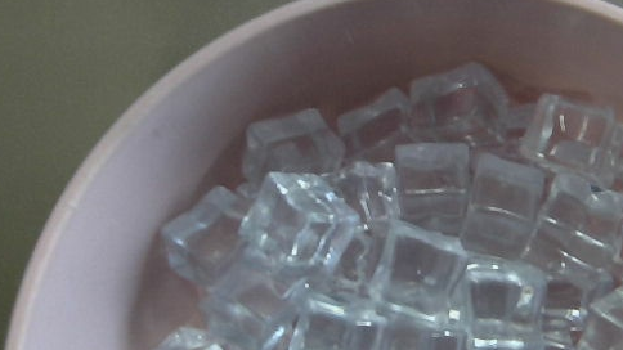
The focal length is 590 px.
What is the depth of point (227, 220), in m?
0.180
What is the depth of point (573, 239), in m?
0.175
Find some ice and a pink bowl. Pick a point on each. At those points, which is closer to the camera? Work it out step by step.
Ice: pixel (296, 142), depth: about 18.4 cm
Pink bowl: pixel (99, 300), depth: about 15.4 cm
Compare the depths: 15.4 < 18.4
Closer to the camera: pink bowl
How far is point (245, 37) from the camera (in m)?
0.133
